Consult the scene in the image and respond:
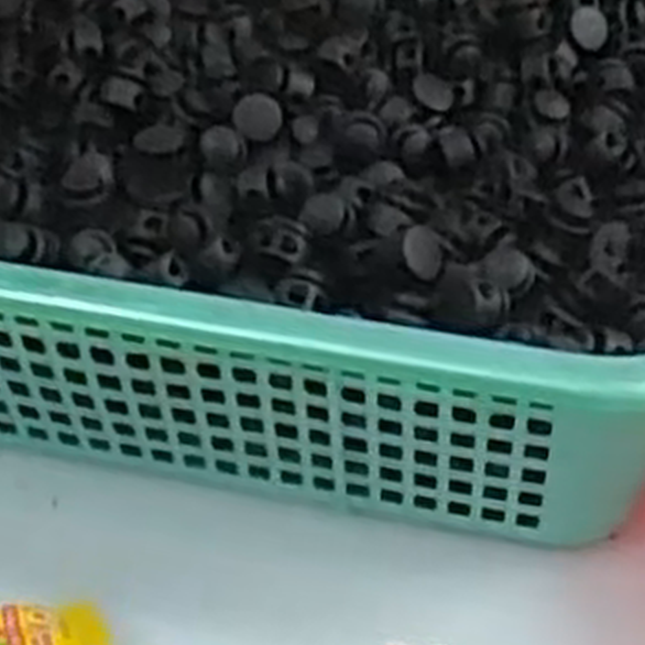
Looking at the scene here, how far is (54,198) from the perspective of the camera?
44.9 centimetres

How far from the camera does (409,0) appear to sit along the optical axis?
1.707 ft

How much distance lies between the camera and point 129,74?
50.6cm

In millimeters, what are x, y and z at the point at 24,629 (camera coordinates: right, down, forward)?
(-85, 88, 392)

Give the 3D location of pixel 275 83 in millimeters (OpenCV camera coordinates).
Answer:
(-16, -83, 486)

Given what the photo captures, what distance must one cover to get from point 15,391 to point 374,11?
196 millimetres

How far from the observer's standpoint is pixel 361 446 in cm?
41.0

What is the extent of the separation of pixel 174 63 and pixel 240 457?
6.24 inches

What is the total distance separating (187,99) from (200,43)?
0.04m

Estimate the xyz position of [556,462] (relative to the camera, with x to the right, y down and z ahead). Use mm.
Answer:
(68, 41, 396)

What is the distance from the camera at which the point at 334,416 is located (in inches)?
15.83

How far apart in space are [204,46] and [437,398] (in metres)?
0.20

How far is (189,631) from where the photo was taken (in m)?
0.41

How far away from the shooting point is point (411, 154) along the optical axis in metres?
0.47

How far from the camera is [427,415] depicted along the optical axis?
391 millimetres

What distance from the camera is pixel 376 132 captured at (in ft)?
1.53

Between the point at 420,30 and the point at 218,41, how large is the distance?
0.07 m
